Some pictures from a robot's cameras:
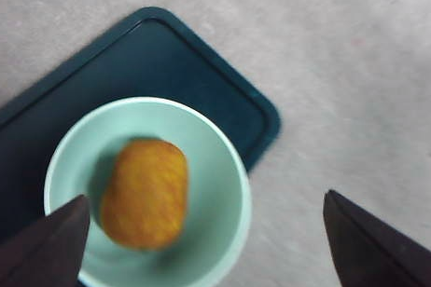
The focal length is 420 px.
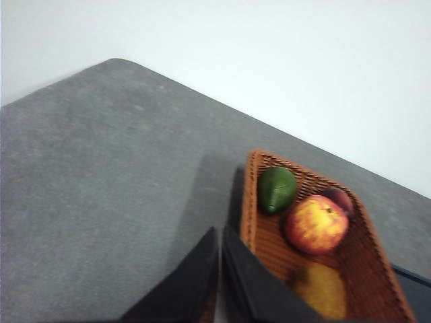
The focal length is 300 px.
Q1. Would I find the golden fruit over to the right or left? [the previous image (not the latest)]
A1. left

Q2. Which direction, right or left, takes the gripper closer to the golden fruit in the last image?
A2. right

